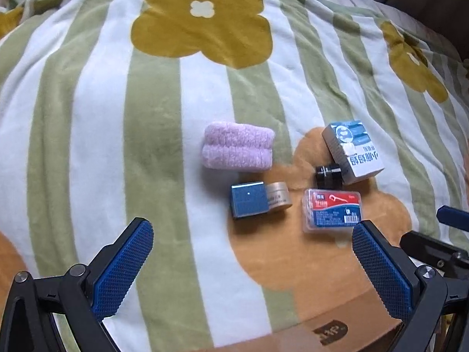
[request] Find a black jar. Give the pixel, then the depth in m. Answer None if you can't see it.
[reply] (x=328, y=175), 0.303 meters
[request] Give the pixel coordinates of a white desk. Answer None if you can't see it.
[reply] None
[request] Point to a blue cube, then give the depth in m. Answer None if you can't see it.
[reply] (x=248, y=199), 0.264 meters
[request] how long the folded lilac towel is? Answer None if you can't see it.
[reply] 0.082 meters.
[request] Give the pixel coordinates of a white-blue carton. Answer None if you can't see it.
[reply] (x=354, y=152)
